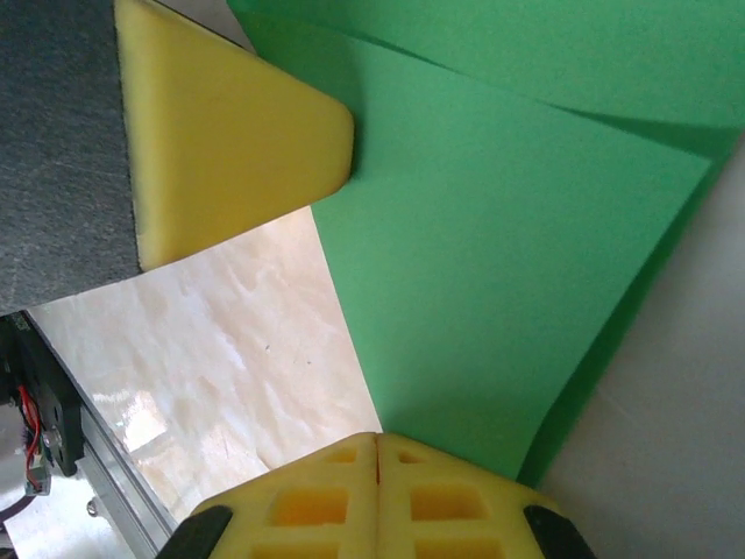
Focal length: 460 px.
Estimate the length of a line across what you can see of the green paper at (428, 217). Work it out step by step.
Real span: about 6.2 cm
Endpoints: (369, 388), (475, 81)
Span in pixels = sqrt((475 - 369)^2 + (388 - 81)^2) = 325 px
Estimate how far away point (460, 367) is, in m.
0.08
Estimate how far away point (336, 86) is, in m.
0.09
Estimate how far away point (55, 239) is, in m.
0.06
